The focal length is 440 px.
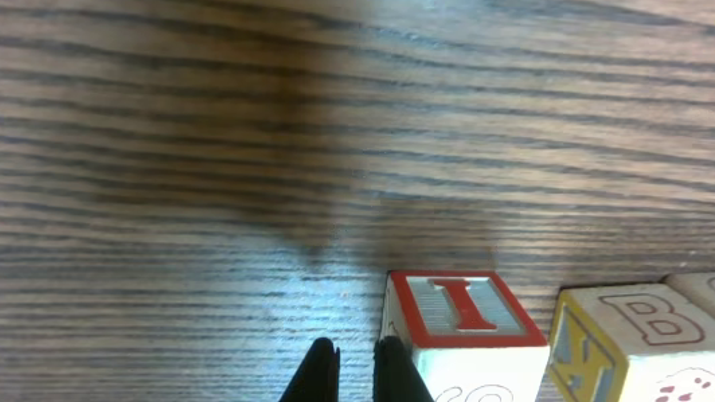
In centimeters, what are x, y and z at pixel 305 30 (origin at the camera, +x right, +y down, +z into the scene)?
(-1.1, -3.5, 9.0)

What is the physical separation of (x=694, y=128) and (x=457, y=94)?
6.1 centimetres

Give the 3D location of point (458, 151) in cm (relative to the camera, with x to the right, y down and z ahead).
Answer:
(2.4, -1.2, 10.4)

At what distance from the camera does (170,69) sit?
9.0cm

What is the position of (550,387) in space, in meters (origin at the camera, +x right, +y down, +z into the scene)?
(0.061, 0.059, 0.138)

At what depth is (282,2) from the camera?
0.088m

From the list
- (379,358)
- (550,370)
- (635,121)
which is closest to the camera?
(379,358)

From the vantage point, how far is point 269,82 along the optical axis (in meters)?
0.093

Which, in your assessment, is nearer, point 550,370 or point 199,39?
point 199,39

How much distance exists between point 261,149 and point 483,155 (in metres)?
0.052

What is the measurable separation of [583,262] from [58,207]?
0.134 meters

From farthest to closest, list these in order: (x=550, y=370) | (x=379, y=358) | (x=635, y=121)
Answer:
(x=550, y=370), (x=635, y=121), (x=379, y=358)

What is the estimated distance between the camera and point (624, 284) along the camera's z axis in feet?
0.408

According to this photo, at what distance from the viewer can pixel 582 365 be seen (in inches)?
4.41

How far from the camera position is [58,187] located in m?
0.097

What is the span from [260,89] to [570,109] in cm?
7.1

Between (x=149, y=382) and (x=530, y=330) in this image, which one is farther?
(x=149, y=382)

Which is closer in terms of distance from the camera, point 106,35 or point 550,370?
point 106,35

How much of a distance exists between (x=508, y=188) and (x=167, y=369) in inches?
4.08

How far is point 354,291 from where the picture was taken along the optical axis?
115 millimetres

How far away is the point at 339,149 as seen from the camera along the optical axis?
0.100 m

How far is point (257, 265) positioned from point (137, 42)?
0.057m

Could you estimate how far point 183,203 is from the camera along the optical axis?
10.1cm
